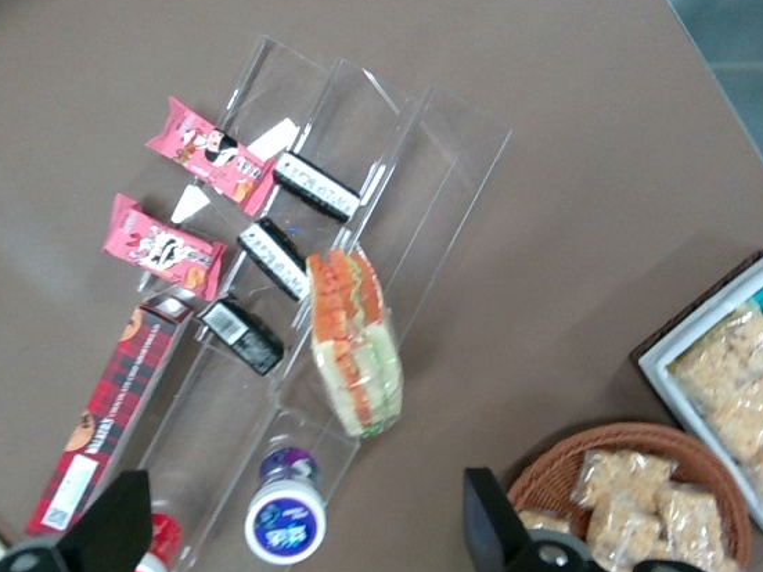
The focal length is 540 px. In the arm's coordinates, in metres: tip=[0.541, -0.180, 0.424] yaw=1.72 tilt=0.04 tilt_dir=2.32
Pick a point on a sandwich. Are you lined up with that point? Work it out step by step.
Sandwich: pixel (353, 338)
Where the gripper would land: (321, 345)
Offset right in the picture ~ 0.020 m
Offset up in the picture ~ 0.004 m
Picture right, in the arm's axes = (cos(yaw), sin(yaw)) = (cos(1.72), sin(1.72)) = (-0.149, 0.989)
Picture up, in the arm's axes = (-sin(yaw), cos(yaw)) = (-0.989, -0.149)
Move = offset right * picture right + offset up * picture up = 0.020 * (-0.149, 0.989) + 0.004 * (-0.989, -0.149) = (-0.007, 0.019) m
Goal = tip + move = (0.541, -0.180) + (-0.007, 0.019) = (0.534, -0.161) m
Length of the move = sqrt((-0.007)**2 + 0.019**2) = 0.02025 m
Lined up (within 0.02 m)? 0.02025 >= 0.02, so no
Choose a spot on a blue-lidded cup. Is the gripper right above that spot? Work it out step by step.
Blue-lidded cup: pixel (285, 522)
Where the gripper would land: (321, 345)
Offset right in the picture ~ -0.028 m
Offset up in the picture ~ -0.128 m
Picture right, in the arm's axes = (cos(yaw), sin(yaw)) = (cos(1.72), sin(1.72)) = (-0.149, 0.989)
Picture up, in the arm's axes = (-sin(yaw), cos(yaw)) = (-0.989, -0.149)
Move = offset right * picture right + offset up * picture up = -0.028 * (-0.149, 0.989) + (-0.128) * (-0.989, -0.149) = (0.131, -0.009) m
Goal = tip + move = (0.541, -0.180) + (0.131, -0.009) = (0.672, -0.189) m
Length of the move = sqrt(0.131**2 + (-0.009)**2) = 0.131 m
Lined up (within 0.02 m)? 0.131 >= 0.02, so no
